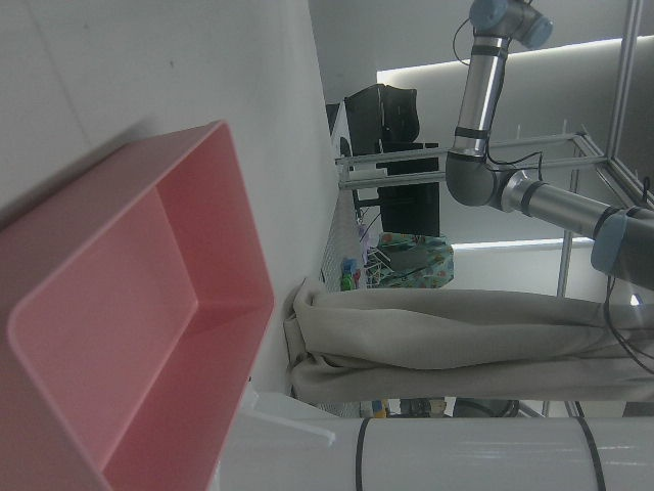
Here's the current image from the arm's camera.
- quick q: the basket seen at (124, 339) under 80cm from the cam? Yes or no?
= yes
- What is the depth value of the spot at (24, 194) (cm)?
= 34
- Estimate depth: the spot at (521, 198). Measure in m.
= 1.11
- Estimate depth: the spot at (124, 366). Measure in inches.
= 17
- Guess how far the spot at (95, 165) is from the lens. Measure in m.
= 0.41
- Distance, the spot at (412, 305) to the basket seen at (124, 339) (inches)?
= 24
